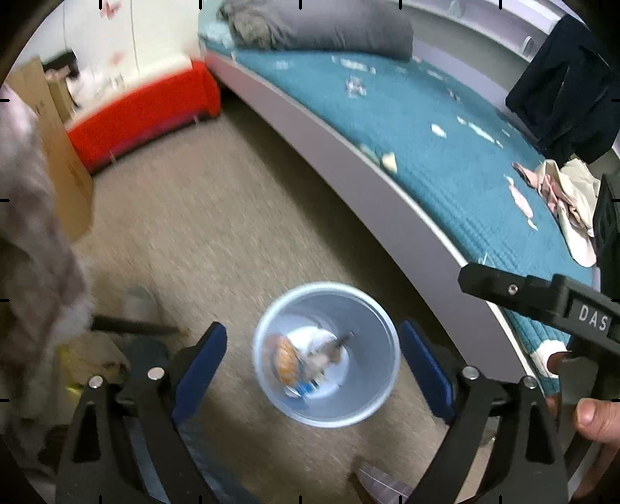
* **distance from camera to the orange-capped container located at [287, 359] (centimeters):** 53.4
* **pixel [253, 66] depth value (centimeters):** 57.1
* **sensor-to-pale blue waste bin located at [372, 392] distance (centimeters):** 38.7
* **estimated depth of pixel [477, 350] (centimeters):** 32.7
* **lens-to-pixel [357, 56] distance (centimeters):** 73.5
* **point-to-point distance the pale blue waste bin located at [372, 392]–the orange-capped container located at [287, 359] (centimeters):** 22.7
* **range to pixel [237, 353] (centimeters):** 58.2
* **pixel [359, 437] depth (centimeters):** 50.9
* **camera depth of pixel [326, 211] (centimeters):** 82.9
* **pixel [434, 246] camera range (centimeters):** 34.2
